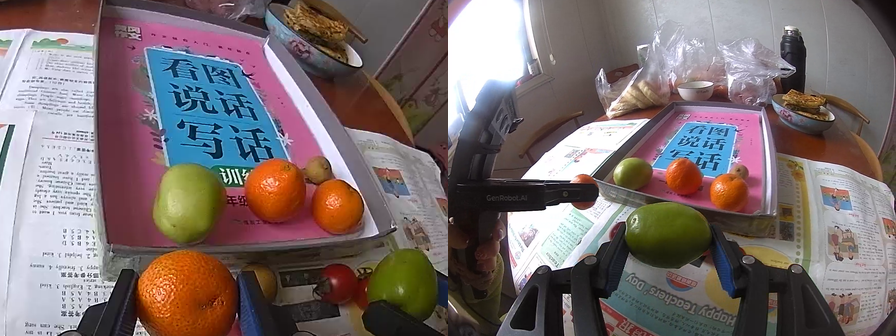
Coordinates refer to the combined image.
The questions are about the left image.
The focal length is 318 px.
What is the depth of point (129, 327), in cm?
9.7
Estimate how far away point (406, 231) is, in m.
0.296
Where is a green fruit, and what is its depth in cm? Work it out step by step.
Location: (190, 203)
Endpoints: (166, 237), (208, 168)
Size in pixels = √((208 − 166)² + (237 − 168)²) = 81 px
Physical size ≈ 4.3 cm
Distance from the camera = focal length × physical size / size in pixels = 318 × 4.3 / 81 = 16.9 cm
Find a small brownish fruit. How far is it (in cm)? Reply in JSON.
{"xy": [317, 169], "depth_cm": 24.7}
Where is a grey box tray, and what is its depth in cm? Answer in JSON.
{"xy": [331, 133], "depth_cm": 29.2}
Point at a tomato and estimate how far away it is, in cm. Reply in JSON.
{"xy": [338, 282], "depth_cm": 19.2}
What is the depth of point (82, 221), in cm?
18.3
